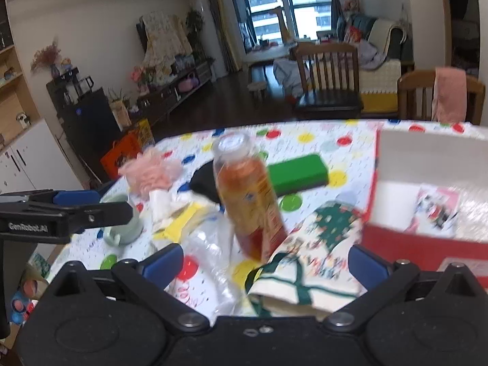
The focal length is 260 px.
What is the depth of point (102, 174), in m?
2.09
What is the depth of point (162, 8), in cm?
310.5
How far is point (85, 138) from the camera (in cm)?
185.3
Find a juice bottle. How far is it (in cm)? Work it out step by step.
Location: (247, 193)
Edges: (224, 205), (272, 188)
Size in the image = √((272 − 224)² + (205 − 188)²) = 51 px
Actual size ≈ 6.0 cm
Depth = focal length × actual size ÷ size in the image = 260 × 6.0 ÷ 51 = 30.6 cm
